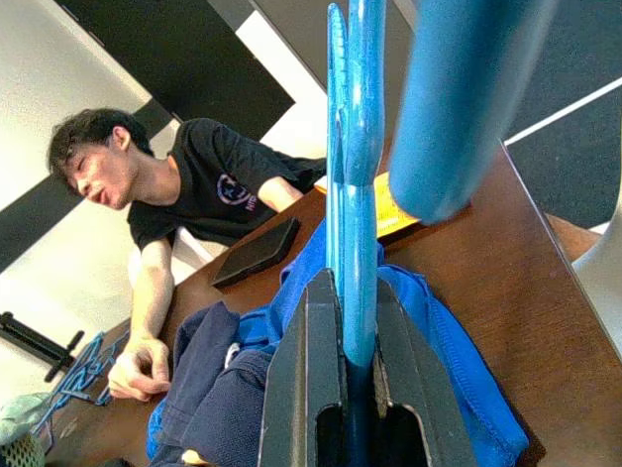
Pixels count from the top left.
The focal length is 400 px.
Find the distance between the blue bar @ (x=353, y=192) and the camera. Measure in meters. The blue bar @ (x=353, y=192) sits about 0.071 meters away.
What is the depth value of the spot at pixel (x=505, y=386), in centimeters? About 20.6 centimeters from the camera.
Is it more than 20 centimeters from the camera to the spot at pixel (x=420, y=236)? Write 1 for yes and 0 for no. 1
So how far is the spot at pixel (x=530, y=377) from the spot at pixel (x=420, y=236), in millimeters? I'd say 161 millimeters.
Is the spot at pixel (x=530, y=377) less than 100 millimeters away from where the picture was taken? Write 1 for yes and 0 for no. 0
